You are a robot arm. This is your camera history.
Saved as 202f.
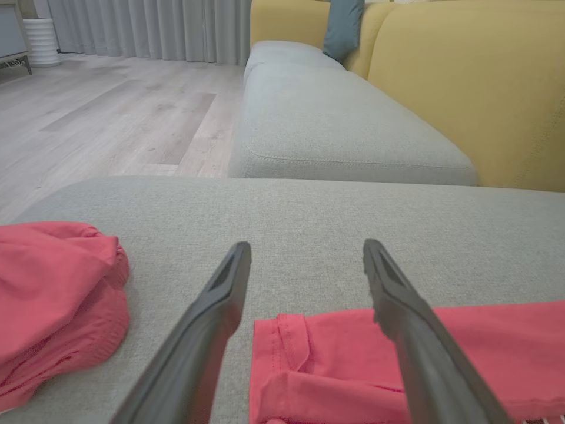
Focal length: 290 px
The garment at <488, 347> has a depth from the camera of 7.3 inches.
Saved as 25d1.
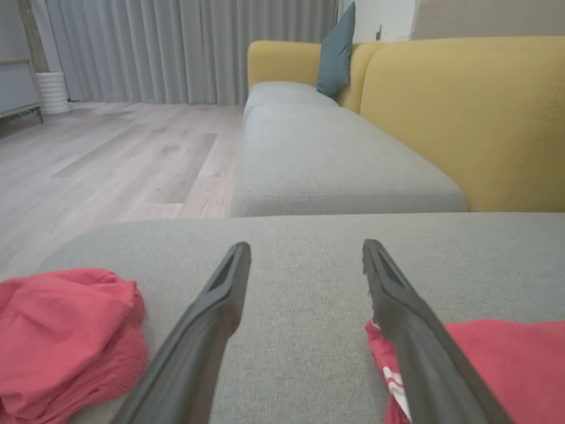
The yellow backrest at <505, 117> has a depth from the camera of 23.7 inches.
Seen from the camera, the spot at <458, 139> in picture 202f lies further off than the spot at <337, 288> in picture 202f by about 19.9 inches.
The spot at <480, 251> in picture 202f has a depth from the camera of 11.4 inches.
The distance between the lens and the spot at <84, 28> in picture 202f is 125.8 inches.
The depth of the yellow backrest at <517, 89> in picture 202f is 22.7 inches.
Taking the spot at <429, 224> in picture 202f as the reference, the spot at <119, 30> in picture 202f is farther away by 113.9 inches.
